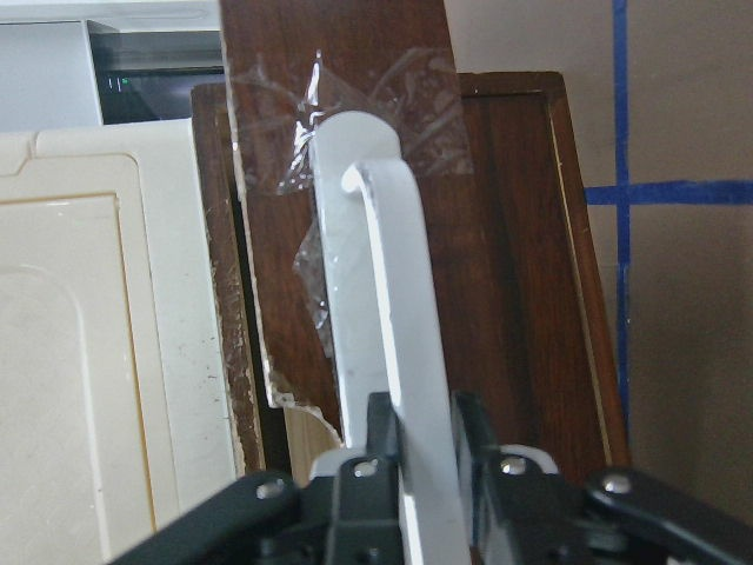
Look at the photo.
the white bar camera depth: 5 inches
